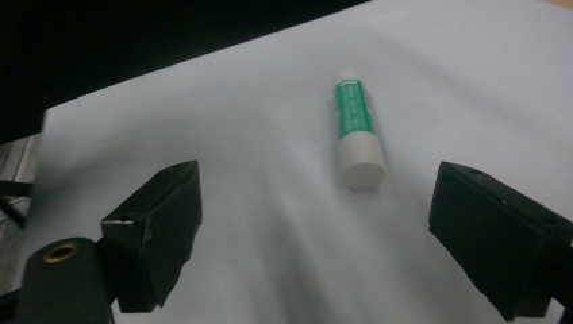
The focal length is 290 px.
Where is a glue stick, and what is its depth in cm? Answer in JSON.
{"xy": [354, 128], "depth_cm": 18.0}
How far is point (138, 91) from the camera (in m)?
0.293
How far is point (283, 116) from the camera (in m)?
0.237
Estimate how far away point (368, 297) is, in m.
0.140
